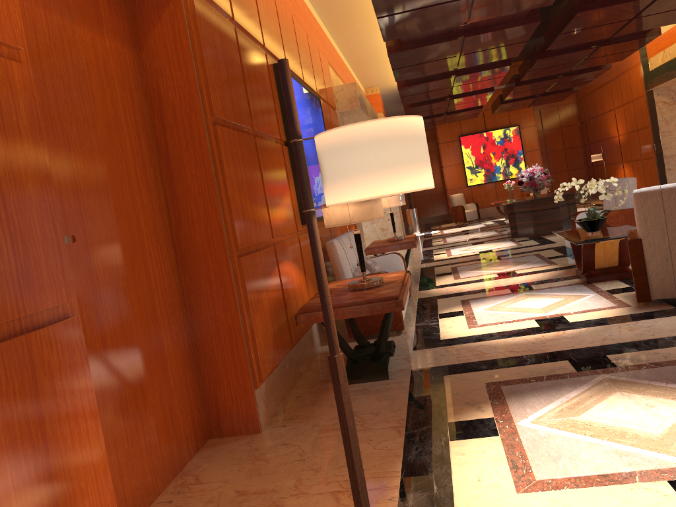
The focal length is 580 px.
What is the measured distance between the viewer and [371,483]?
2600 mm

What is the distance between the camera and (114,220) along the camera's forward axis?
287 cm

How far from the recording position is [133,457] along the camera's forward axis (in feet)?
8.82

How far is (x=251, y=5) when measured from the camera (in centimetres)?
478

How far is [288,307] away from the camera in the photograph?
4.33m

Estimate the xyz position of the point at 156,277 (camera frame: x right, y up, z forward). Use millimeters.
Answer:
(-993, -259, 3193)

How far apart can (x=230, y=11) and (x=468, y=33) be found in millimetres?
5044

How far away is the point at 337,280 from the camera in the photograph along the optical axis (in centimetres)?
541

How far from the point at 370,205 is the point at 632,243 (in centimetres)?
221

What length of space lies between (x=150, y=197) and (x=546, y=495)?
2.44 metres

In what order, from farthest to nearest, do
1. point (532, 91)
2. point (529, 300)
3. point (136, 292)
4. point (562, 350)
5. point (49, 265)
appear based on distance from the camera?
point (532, 91)
point (529, 300)
point (562, 350)
point (136, 292)
point (49, 265)

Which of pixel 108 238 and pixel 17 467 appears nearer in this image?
pixel 17 467

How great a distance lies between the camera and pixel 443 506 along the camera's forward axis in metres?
2.31

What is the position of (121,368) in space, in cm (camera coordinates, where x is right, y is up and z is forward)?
(-101, -64, 272)

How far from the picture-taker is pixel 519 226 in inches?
459

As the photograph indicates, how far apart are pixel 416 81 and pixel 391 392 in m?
8.52

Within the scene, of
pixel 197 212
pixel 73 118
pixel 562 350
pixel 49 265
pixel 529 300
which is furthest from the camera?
pixel 529 300

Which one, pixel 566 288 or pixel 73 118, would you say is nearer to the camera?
pixel 73 118

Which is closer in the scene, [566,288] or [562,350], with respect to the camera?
[562,350]

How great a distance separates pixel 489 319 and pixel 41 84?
408cm

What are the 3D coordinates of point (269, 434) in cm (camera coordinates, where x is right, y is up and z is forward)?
(-40, -119, 341)

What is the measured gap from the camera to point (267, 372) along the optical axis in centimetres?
360

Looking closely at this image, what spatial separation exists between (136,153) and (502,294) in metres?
4.38
